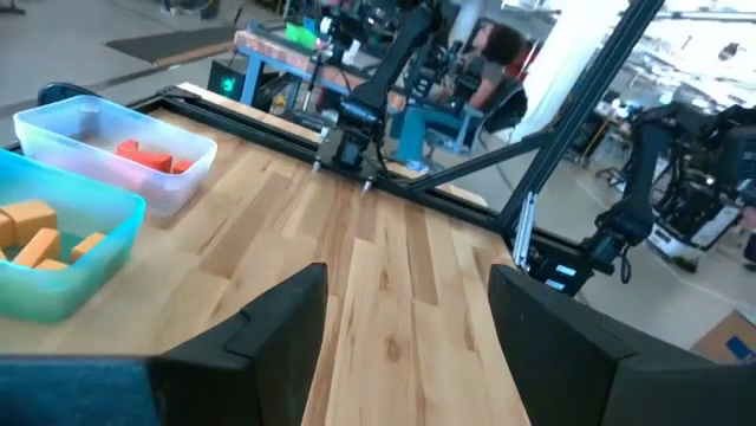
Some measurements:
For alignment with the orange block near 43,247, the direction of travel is left.
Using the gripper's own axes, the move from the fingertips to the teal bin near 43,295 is 26.3 cm to the left, 9.7 cm down and 14.8 cm forward.
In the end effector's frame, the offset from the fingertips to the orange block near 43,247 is 30.4 cm to the left, 8.2 cm down and 20.2 cm forward.
